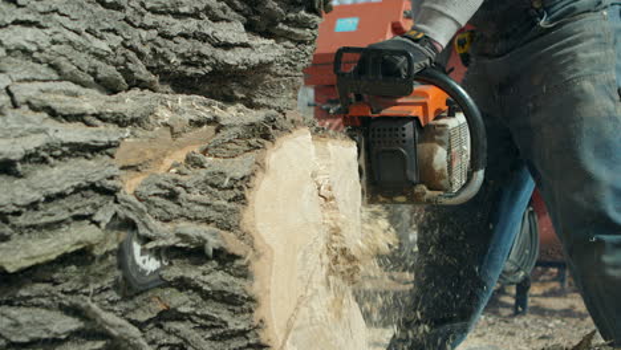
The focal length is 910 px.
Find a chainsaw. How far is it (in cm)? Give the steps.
Position in the image: (410, 130)
Edge pixels: (341, 48), (469, 199)
Size in the image = sqrt((469 - 341)**2 + (199 - 48)**2) = 198 px
Physical size ~ 35.6 cm
Distance from the camera = focal length * physical size / size in the image = 910 * 35.6 / 198 = 163.6 cm
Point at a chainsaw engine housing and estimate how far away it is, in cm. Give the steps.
Position in the image: (414, 158)
Edge pixels: (366, 169), (469, 143)
Size in the image = sqrt((469 - 366)**2 + (169 - 143)**2) = 106 px
Physical size ~ 19.2 cm
Distance from the camera = focal length * physical size / size in the image = 910 * 19.2 / 106 = 164.8 cm
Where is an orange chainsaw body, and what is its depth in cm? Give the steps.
Position in the image: (401, 106)
Edge pixels: (343, 116), (447, 97)
Size in the image = sqrt((447 - 343)**2 + (116 - 97)**2) = 106 px
Physical size ~ 19.1 cm
Distance from the camera = focal length * physical size / size in the image = 910 * 19.1 / 106 = 164.0 cm
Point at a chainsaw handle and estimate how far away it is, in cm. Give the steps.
Position in the image: (473, 130)
Edge pixels: (438, 69), (474, 195)
Size in the image = sqrt((474 - 438)**2 + (195 - 69)**2) = 131 px
Physical size ~ 23.3 cm
Distance from the camera = focal length * physical size / size in the image = 910 * 23.3 / 131 = 161.9 cm
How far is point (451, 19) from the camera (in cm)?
157.9
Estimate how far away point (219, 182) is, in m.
1.325
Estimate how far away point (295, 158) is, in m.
1.436
